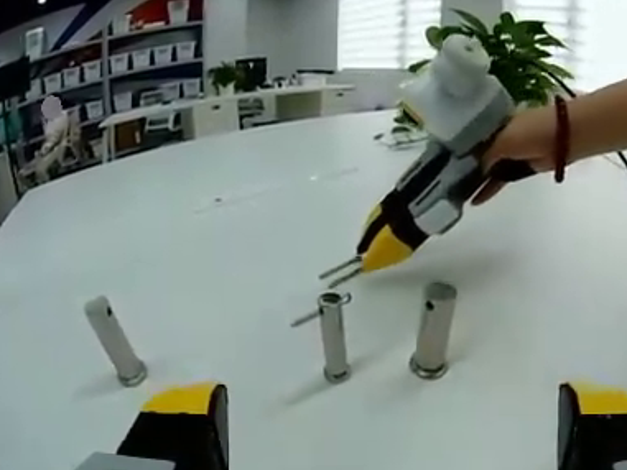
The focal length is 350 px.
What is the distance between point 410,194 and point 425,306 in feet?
0.432

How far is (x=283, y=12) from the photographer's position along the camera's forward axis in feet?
15.372

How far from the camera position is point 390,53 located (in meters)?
3.216

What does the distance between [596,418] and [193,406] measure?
116 millimetres

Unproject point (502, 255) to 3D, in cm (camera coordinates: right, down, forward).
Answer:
(19.5, 2.2, 32.3)

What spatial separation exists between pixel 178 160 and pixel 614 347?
866mm

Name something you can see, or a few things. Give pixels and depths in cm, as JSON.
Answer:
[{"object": "pins", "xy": [333, 337], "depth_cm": 19.5}]

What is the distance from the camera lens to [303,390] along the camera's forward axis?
206mm

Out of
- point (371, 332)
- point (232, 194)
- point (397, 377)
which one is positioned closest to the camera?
point (397, 377)

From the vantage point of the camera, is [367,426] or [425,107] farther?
[425,107]

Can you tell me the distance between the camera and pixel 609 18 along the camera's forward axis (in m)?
1.276

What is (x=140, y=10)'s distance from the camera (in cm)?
378.1

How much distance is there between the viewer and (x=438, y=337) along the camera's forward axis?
7.44 inches

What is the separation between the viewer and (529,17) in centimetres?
179.9

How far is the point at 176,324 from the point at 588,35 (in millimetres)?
2611

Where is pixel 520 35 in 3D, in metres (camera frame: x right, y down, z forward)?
(0.467, -0.489, 0.622)

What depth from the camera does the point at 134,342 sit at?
0.251 metres

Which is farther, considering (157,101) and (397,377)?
(157,101)
